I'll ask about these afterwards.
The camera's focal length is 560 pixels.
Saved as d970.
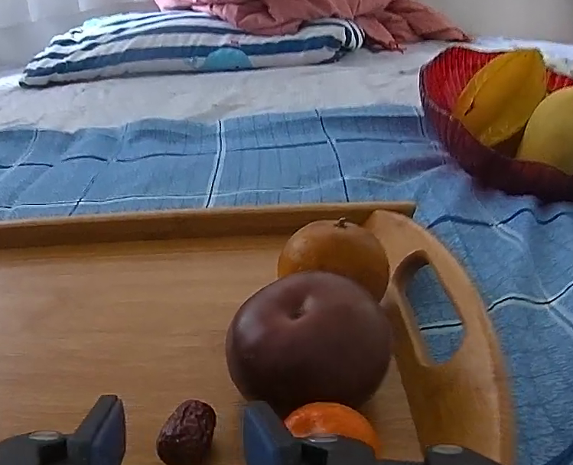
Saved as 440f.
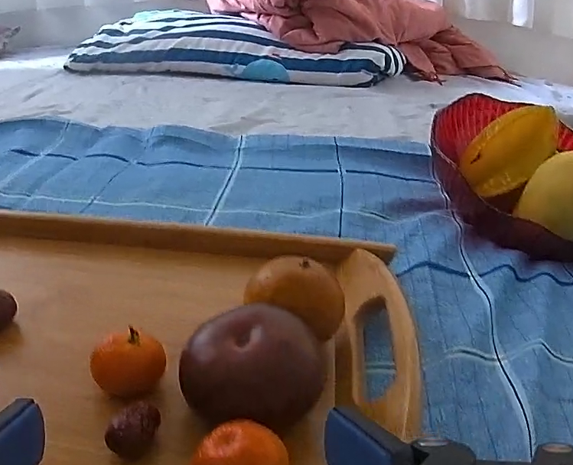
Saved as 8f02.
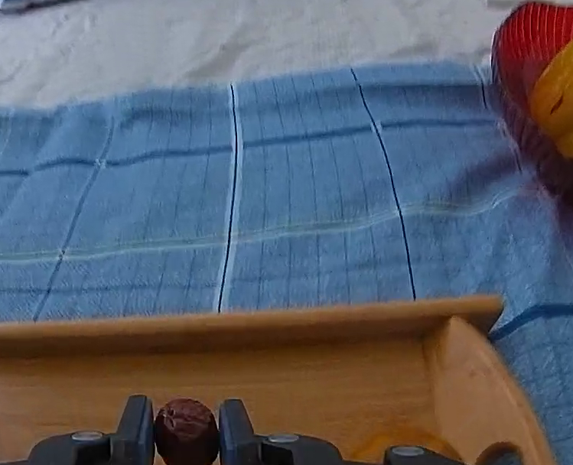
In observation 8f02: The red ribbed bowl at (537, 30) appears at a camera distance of 40.8 centimeters.
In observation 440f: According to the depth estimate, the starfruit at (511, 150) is 51.6 centimeters from the camera.
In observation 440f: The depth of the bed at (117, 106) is 88.1 centimeters.
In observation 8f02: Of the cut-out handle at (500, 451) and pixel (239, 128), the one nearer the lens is the cut-out handle at (500, 451).
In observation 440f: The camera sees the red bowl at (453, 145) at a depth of 55.4 centimeters.
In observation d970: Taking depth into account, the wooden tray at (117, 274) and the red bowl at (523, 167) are 32.6 centimeters apart.
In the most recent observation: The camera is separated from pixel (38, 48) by 73.3 centimeters.
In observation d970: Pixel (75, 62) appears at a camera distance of 109.7 centimeters.
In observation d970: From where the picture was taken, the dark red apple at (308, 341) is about 20.3 centimeters away.
